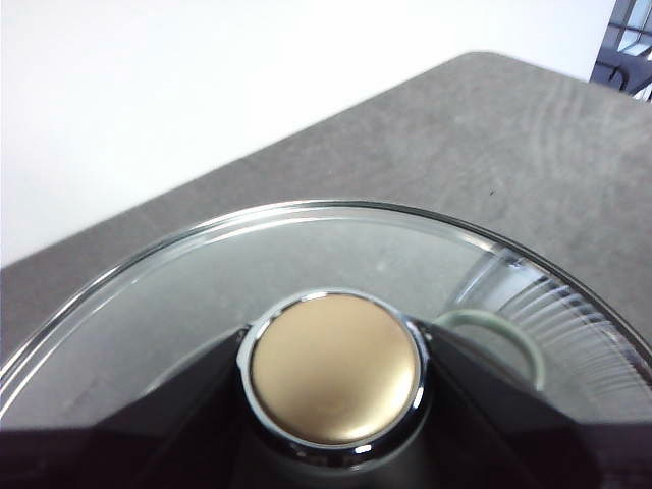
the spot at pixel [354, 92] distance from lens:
74 centimeters
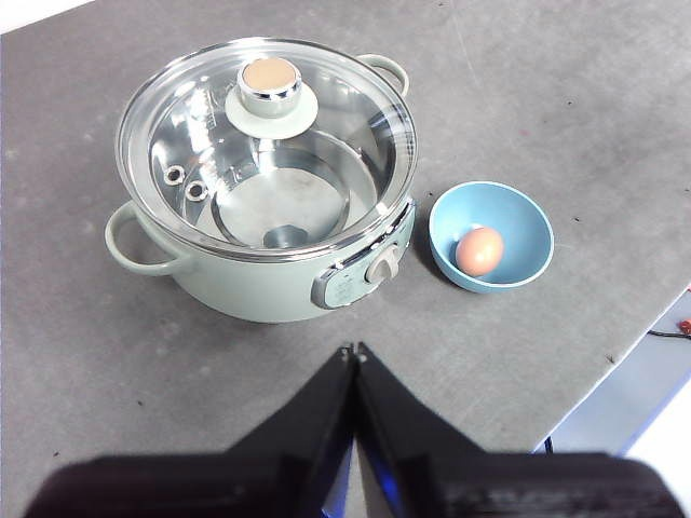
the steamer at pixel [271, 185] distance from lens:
51 centimeters
